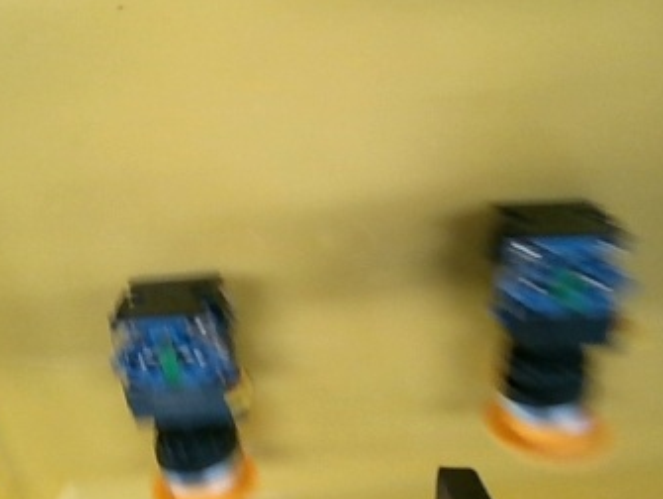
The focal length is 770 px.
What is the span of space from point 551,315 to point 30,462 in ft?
0.675

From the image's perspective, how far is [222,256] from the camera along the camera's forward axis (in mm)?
259

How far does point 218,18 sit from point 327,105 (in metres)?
0.042

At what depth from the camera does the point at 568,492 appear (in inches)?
11.73

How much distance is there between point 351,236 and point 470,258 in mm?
40

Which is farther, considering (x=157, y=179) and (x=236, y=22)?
(x=157, y=179)

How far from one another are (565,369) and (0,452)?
213mm

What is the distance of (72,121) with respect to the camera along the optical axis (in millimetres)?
236

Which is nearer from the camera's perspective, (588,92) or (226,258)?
(588,92)

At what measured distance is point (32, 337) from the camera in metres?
0.273

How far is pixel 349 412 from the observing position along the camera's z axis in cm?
28.9

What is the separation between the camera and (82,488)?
305 mm

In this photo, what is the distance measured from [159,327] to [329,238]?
0.206 feet

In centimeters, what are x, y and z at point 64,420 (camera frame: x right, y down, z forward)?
(-10.3, 6.6, 29.0)

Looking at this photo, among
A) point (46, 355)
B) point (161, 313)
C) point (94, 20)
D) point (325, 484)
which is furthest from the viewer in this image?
point (325, 484)

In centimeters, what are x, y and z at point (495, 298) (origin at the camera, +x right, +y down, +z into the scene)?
(5.0, 1.5, 24.1)

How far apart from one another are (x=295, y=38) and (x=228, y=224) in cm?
6.6

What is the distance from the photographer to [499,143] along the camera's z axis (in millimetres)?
242

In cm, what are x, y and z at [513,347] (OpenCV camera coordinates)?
(5.6, 3.0, 24.6)

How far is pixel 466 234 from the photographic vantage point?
256 mm

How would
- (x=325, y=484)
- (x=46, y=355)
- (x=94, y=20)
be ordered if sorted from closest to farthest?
(x=94, y=20), (x=46, y=355), (x=325, y=484)

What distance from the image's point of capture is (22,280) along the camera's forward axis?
0.860 ft

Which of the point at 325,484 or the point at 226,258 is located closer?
the point at 226,258
